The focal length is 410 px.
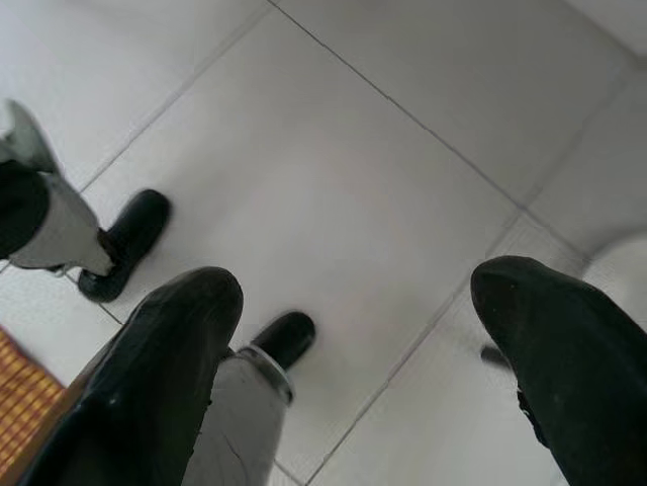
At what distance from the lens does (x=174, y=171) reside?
661 millimetres

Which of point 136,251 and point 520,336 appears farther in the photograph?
point 136,251

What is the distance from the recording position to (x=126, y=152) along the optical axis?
665 millimetres

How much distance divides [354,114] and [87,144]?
0.44m

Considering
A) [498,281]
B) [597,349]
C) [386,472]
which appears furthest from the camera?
[386,472]

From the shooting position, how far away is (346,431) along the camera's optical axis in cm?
60.1

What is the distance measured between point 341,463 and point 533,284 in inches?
23.67

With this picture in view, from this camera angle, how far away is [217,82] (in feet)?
2.25

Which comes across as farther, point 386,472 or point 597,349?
point 386,472

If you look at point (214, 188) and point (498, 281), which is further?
point (214, 188)

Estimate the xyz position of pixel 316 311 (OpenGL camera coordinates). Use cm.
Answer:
(-0.5, -11.1, -63.0)

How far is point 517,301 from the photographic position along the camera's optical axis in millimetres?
84

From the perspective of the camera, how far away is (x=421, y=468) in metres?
0.59

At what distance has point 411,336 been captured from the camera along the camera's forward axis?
626mm

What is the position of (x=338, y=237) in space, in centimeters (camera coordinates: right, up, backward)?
(2.8, 0.3, -64.5)

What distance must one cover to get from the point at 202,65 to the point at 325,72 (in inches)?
8.16

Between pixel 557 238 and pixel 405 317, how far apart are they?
281 mm

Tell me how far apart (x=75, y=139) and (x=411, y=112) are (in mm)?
556

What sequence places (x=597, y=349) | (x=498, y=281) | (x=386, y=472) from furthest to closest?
(x=386, y=472) → (x=498, y=281) → (x=597, y=349)

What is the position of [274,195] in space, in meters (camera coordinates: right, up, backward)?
(-0.073, 0.069, -0.652)

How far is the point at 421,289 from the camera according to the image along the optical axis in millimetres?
638

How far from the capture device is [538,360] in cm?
7.6
